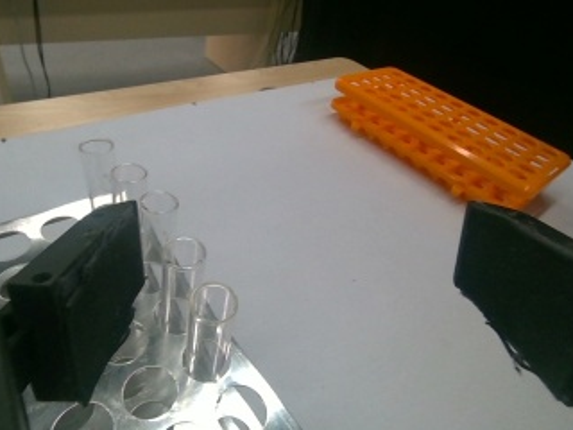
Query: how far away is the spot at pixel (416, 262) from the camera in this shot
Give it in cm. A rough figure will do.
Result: 33 centimeters
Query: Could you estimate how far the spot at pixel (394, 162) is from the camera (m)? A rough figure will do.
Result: 0.45 meters
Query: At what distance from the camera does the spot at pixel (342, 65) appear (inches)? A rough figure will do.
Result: 28 inches
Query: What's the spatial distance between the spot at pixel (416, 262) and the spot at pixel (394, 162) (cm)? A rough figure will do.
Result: 15 centimeters
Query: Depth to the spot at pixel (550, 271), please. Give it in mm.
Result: 71 millimeters
